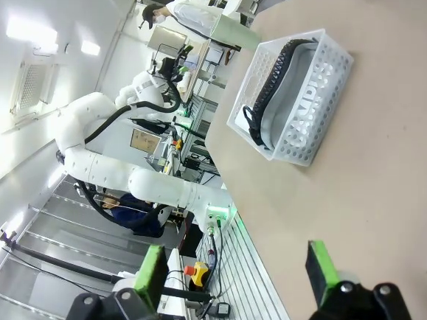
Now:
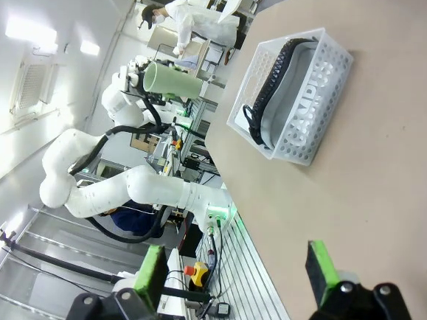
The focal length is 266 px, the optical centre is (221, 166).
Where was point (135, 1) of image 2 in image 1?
[135, 1]
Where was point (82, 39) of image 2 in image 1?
[83, 39]
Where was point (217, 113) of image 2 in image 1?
[218, 113]
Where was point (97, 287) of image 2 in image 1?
[98, 287]
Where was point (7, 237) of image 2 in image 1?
[8, 237]
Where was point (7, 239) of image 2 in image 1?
[8, 239]
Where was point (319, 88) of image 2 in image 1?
[319, 89]
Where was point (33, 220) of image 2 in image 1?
[33, 220]
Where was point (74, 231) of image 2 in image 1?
[75, 231]
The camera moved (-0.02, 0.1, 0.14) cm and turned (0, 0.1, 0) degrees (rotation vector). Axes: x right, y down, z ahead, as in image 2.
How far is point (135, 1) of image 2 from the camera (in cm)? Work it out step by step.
Same point in image 1: (135, 1)
Lens distortion: too large to triangulate
Depth by eye ≈ 416.9 cm
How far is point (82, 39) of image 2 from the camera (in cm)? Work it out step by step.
Same point in image 1: (83, 39)
Lens distortion: too large to triangulate
Depth by eye ≈ 292.3 cm
